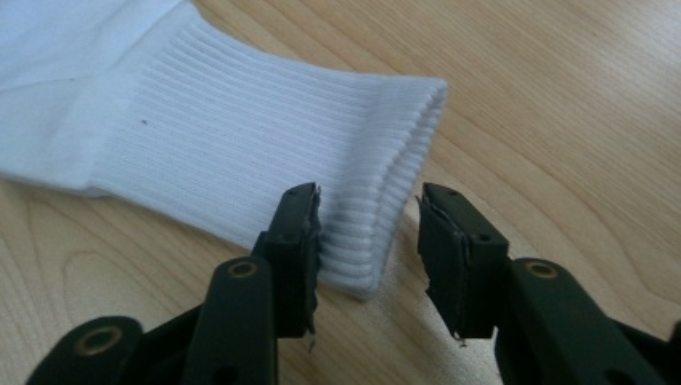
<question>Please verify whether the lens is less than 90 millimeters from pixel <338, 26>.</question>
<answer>nope</answer>
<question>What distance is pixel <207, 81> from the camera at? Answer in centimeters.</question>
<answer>Roughly 11.8 centimeters.</answer>
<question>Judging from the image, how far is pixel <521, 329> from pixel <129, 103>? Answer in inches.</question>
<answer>Around 4.8 inches.</answer>
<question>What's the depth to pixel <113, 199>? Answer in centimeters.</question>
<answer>It's 12.5 centimeters away.</answer>
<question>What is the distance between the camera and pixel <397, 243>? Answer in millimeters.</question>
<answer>The depth is 117 millimeters.</answer>
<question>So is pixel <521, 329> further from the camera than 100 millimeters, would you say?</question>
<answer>nope</answer>
